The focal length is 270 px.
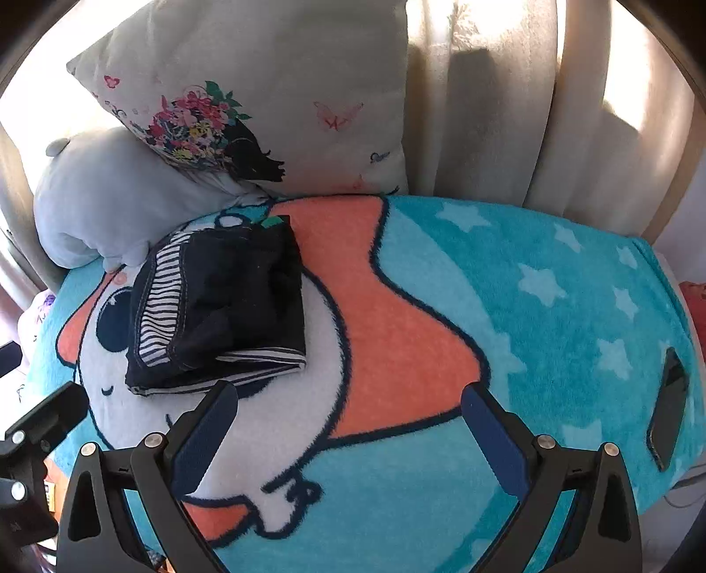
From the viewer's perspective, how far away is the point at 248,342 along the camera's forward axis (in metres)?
0.178

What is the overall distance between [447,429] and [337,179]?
256 mm

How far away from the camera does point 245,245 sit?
203 mm

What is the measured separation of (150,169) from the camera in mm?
232

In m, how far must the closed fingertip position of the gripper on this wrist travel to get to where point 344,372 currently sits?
0.069

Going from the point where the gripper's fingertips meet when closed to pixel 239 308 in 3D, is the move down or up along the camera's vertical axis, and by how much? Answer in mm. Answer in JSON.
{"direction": "up", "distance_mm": 32}

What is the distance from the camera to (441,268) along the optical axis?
9.55 inches

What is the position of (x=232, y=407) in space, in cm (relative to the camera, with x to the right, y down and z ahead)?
(-5.0, 4.5, 10.3)

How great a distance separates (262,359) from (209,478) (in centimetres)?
10.4

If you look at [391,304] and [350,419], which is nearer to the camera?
[350,419]

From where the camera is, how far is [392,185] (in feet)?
0.985

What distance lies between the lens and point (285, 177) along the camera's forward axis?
0.858 feet

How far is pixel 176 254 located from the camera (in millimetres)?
200

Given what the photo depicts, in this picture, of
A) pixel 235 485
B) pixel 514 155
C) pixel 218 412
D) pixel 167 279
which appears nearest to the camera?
pixel 218 412

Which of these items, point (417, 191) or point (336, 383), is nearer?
point (336, 383)

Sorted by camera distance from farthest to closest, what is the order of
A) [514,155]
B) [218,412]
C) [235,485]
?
[514,155] > [235,485] > [218,412]

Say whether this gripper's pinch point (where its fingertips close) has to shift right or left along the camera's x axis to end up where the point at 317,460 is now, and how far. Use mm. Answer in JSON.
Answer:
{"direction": "left", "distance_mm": 23}

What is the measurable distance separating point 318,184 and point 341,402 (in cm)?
22.4

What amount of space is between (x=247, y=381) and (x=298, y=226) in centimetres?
16.9

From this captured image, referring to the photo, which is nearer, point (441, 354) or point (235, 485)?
point (235, 485)

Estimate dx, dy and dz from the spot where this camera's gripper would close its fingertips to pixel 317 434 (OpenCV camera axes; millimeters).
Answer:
(-24, 55, 42)

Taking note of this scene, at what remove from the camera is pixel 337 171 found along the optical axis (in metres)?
0.256

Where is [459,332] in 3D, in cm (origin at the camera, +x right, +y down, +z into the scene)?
(8.9, 2.5, 20.8)

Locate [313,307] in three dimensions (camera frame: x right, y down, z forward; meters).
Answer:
(-0.030, 0.005, 0.227)

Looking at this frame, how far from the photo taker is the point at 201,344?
0.527 feet

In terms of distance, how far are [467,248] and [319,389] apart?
0.193 metres
